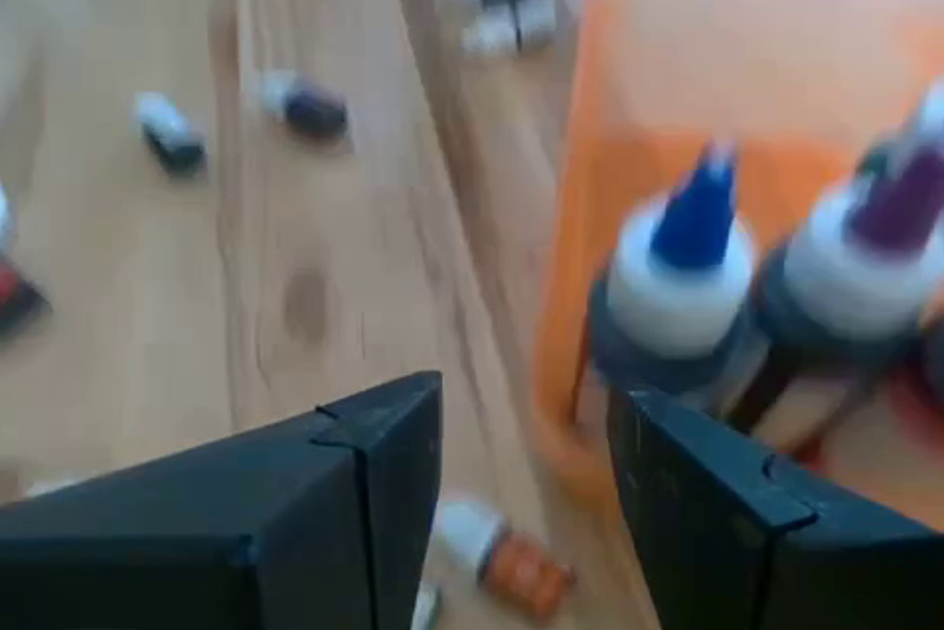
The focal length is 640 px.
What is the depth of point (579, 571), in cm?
18.1
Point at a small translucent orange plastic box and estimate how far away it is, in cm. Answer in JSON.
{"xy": [786, 68], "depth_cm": 23.9}
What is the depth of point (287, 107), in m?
0.280
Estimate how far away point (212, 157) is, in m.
0.282
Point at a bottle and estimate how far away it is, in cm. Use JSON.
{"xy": [852, 279], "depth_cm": 11.9}
